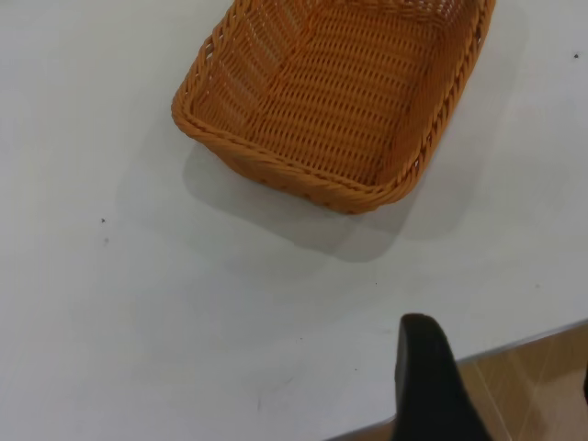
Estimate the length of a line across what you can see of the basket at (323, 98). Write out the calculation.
Physical size ≈ 20.9 cm
Edge pixels: (214, 30), (449, 119)
Size in the image = √((449 - 214)² + (119 - 30)²) = 251 px
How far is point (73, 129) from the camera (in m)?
0.555
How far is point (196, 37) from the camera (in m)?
0.606
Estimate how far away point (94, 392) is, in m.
0.436
